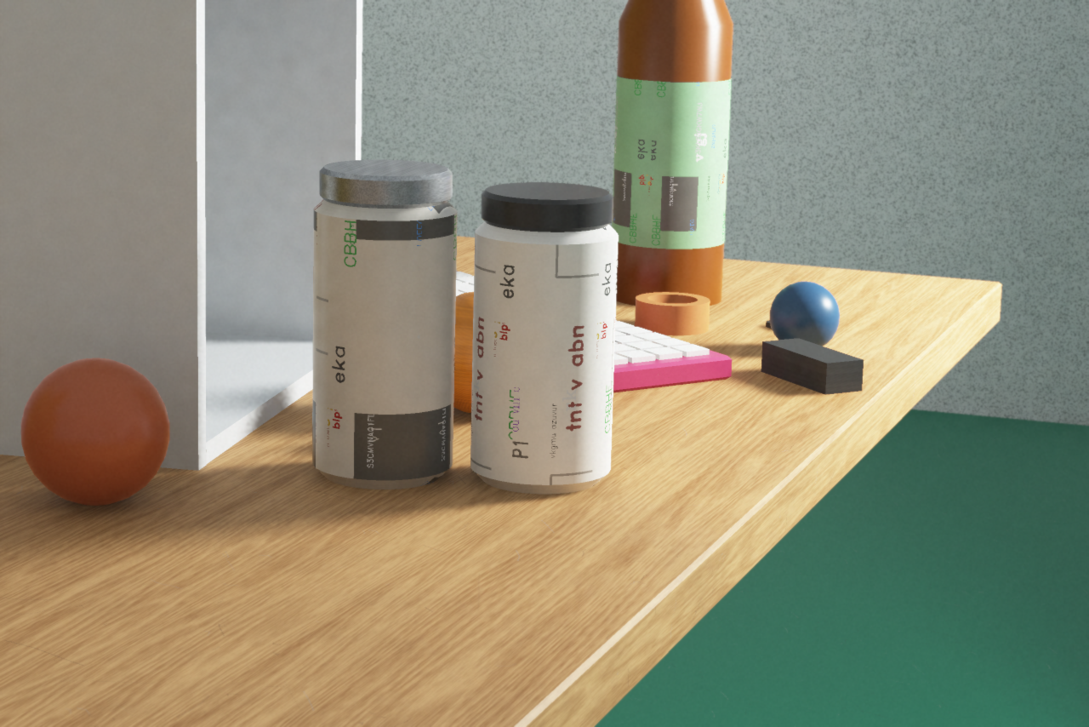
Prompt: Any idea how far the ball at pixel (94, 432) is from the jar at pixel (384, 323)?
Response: 14.3 cm

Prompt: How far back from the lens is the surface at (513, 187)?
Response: 114.5 cm

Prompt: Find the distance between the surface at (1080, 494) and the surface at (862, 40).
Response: 98.1 cm

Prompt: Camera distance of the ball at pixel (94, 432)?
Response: 106.5 cm

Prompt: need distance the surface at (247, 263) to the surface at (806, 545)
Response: 231.6 cm

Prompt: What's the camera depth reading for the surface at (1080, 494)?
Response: 397.5 cm

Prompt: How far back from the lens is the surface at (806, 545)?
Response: 364.2 cm

